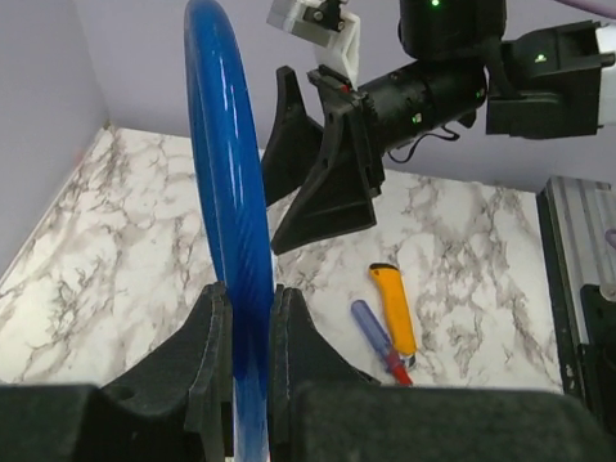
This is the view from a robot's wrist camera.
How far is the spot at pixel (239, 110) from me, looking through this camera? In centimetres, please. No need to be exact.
Roughly 12 centimetres from the viewpoint.

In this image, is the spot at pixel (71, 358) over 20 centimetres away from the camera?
yes

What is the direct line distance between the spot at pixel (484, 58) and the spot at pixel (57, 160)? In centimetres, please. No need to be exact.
They're about 63 centimetres apart.

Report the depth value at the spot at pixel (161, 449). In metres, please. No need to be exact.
Roughly 0.05 metres.

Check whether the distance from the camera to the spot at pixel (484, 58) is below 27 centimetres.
no

